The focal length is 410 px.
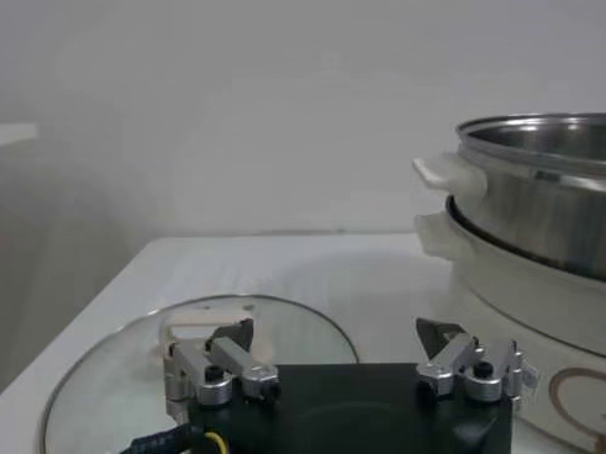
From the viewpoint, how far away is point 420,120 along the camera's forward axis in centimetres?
64.8

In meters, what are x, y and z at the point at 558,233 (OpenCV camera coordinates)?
(0.164, 0.004, 0.254)

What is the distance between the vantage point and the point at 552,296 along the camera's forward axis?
26.8cm

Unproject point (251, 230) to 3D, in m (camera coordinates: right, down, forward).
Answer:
(-0.092, 0.005, 0.727)

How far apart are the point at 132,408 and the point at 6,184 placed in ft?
1.798

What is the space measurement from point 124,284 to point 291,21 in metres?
0.449

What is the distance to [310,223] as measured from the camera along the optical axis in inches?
28.35

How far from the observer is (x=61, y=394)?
379mm

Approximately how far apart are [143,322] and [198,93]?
0.361 m

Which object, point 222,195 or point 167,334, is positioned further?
point 222,195

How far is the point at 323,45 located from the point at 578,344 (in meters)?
0.516

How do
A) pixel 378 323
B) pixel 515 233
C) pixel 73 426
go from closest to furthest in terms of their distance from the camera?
1. pixel 515 233
2. pixel 73 426
3. pixel 378 323

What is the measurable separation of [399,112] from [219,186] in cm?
32.3

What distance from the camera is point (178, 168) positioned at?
688mm

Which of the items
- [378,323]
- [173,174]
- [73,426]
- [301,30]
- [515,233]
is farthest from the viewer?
[173,174]

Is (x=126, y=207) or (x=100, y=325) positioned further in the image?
(x=126, y=207)

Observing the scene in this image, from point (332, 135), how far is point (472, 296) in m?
0.394

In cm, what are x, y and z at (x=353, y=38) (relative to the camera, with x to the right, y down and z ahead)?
(7.6, -28.1, 60.5)

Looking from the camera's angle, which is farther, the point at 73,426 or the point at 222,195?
the point at 222,195

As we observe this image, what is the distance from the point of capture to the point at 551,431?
0.291 metres

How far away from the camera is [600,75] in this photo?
2.007 ft

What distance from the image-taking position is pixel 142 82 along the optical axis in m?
0.637

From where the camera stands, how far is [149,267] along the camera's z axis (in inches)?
24.34
